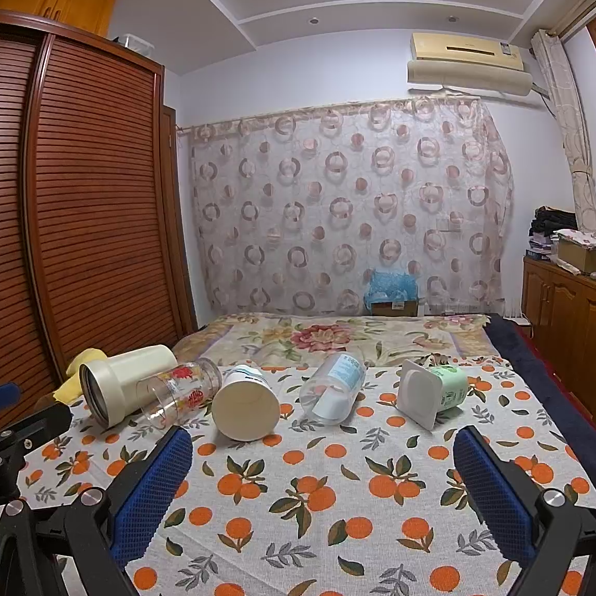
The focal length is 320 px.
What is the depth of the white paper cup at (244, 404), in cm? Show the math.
Physical size ~ 7.0 cm
Endpoints: (218, 392), (278, 420)
Size in pixels = sqrt((278 - 218)**2 + (420 - 392)**2) = 66 px
Distance from the camera = focal length * physical size / size in pixels = 320 * 7.0 / 66 = 33.9 cm
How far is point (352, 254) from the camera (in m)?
2.167
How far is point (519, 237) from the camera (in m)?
1.884
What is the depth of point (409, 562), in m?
0.179
